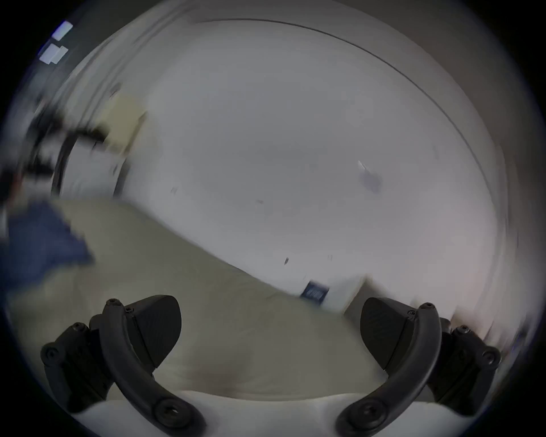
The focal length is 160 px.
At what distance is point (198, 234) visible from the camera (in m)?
1.052

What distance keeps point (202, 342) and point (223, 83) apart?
1.648m

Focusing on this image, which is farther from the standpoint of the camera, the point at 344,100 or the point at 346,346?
the point at 344,100

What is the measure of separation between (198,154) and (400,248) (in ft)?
5.941

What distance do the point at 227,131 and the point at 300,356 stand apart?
135.3cm

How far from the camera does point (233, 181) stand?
1.050m

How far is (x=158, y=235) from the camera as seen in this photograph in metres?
0.847

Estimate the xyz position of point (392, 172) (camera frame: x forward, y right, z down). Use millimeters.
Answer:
(1085, 1000, -387)

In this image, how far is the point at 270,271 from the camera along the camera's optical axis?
1077 mm

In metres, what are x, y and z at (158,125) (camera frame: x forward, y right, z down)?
(1.003, -0.983, -0.806)

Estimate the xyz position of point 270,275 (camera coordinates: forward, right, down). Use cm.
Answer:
(107.7, -1.7, 39.0)

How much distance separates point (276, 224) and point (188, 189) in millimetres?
672

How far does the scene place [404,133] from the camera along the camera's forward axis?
1.073 m

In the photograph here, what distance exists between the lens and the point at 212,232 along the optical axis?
1.054 meters

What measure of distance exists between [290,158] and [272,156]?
4.78 inches

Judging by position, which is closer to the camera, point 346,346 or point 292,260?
point 346,346

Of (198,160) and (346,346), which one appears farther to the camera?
(198,160)

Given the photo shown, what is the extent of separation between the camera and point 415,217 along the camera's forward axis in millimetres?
1106

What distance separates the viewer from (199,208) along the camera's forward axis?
1.048 meters

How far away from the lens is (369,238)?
109.7 cm

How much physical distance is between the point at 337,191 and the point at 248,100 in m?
0.966
